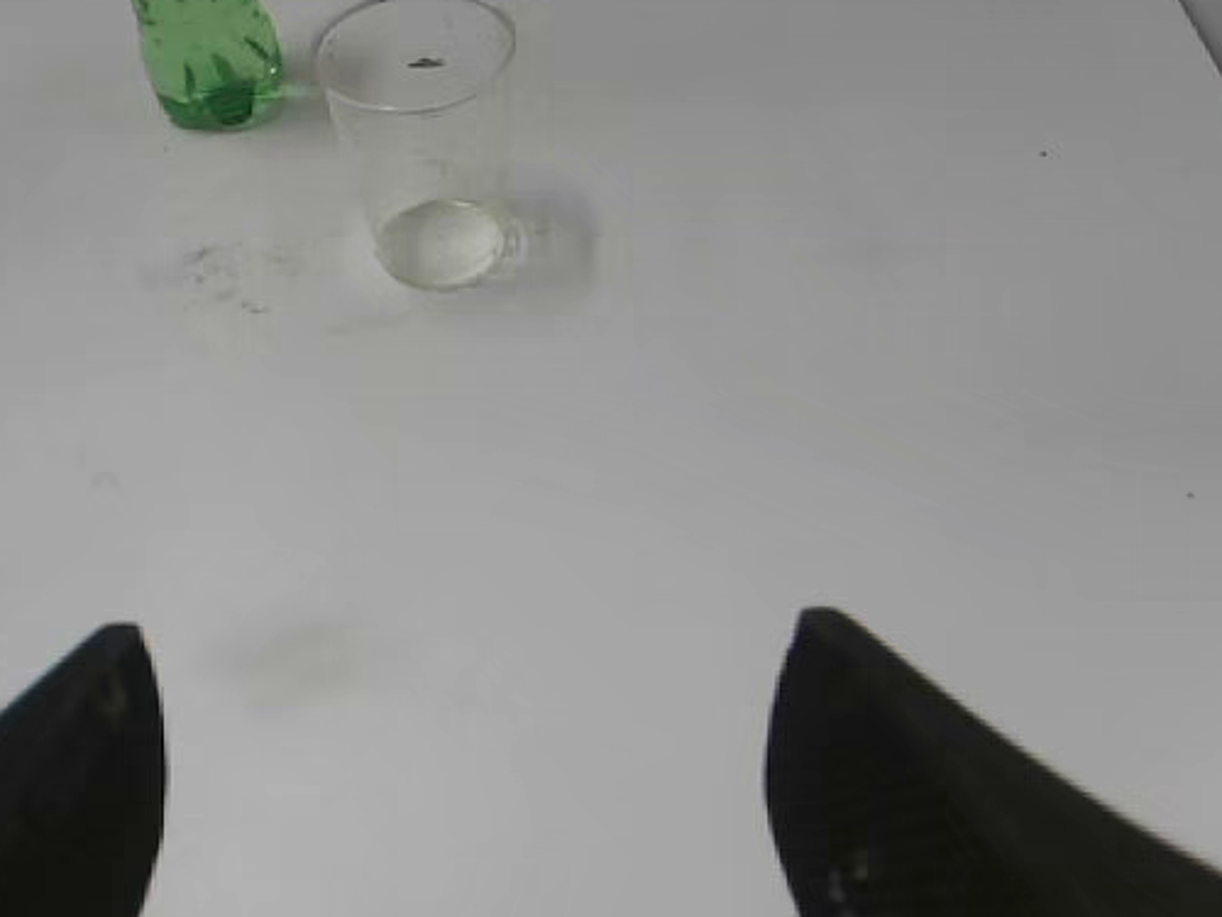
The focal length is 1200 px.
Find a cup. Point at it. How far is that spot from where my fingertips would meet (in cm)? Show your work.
Where the fingertips would meet: at (470, 717), depth ≈ 12.1 cm
Cup: at (414, 59), depth ≈ 45.8 cm
Ahead = object depth - fingertip depth = 45.8 - 12.1 = 33.7 cm
Right of the fingertips ≈ -2.5 cm
Down from the fingertips ≈ -18.0 cm
Total distance = sqrt(ahead^2 + right^2 + down^2) = sqrt(33.7^2 + (-2.5)^2 + (-18.0)^2) = 38.3 cm
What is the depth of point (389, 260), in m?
0.471
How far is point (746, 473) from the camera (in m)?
0.412
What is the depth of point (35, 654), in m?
0.388
